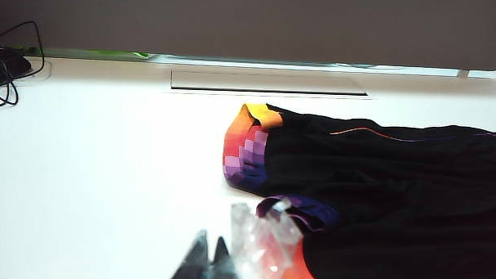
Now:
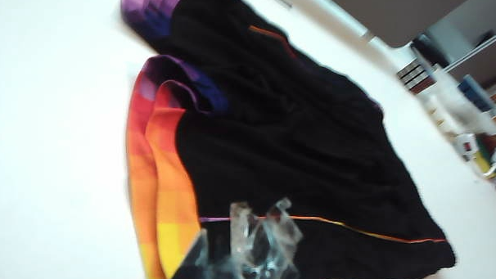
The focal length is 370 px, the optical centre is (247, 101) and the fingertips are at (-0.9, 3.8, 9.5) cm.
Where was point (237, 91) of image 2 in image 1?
[343, 196]
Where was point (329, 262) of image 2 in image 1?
out of view
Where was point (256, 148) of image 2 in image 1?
[385, 241]
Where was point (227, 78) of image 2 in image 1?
[328, 190]
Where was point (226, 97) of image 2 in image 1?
[333, 208]
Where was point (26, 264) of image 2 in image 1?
out of view
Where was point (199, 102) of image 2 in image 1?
[310, 223]
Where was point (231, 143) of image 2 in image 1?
[359, 247]
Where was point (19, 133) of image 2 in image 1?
out of view
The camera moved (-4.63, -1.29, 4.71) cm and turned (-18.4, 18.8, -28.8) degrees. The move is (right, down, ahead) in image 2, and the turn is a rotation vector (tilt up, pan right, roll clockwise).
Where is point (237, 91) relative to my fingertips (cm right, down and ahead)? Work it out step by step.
Same point in image 1: (343, 196)
Lens distortion: small
Corrected for the turn = (343, 196) rotated by (18.4, -18.8, 28.8) degrees = (197, 81)
Disparity in x = 197 - 237 = -40 px
Pixels from centre = 197 - 247 = -50 px
Depth = (focal length * move right - pixels from centre * move ahead) / disparity = (370 * (-4.63) - (-50) * 4.71) / (-40) = (-1713.1 - (-235.5)) / (-40) = -1477.6 / (-40) = 36.9 cm
Right of the camera = (x - centre x) * depth / focal length = (237 - 247) * 36.9 / 370 = -1.0 cm
Down from the camera = (y - centre y) * depth / focal length = (91 - 101) * 36.9 / 370 = -1.0 cm
From the fingertips = (right, down, depth) - fingertips = (-1.0, -1.0, 36.9) - (-0.9, 3.8, 9.5) = (-0.1, -4.8, 27.4) cm
Would the fingertips close on that exact spot? no
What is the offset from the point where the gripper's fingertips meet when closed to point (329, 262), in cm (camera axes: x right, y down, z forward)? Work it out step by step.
Same point in image 1: out of view, so can't triangulate
Depth by eye ~ 31.8 cm
Right of the camera = (x - centre x) * depth / focal length = (329 - 247) * 31.8 / 370 = 7.0 cm
Down from the camera = (y - centre y) * depth / focal length = (262 - 101) * 31.8 / 370 = 13.8 cm
From the fingertips = (right, down, depth) - fingertips = (7.0, 13.8, 31.8) - (-0.9, 3.8, 9.5) = (7.9, 10.0, 22.3) cm
Would the fingertips close on that exact spot? no
